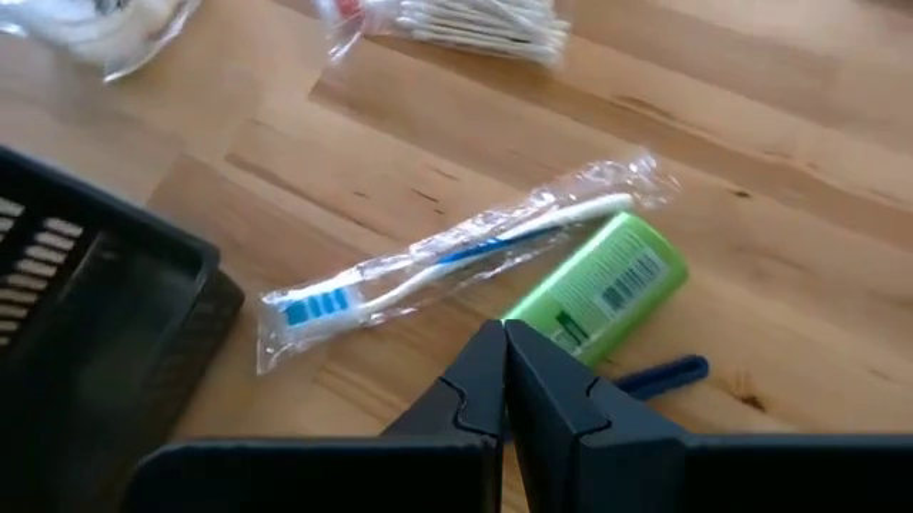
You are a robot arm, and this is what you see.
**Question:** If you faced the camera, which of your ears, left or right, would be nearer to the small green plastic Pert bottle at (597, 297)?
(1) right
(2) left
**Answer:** 2

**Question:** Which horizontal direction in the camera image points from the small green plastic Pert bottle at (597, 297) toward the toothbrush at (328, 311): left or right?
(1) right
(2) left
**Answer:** 2

